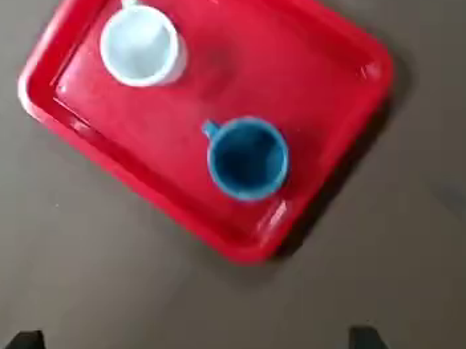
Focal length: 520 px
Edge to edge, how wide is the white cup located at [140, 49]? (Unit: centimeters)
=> approximately 9.0 cm
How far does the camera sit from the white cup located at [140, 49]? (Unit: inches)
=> approximately 20.0 in
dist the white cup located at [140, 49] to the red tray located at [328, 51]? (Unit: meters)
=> approximately 0.193 m
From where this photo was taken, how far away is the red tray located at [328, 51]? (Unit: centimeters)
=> approximately 53.4 cm
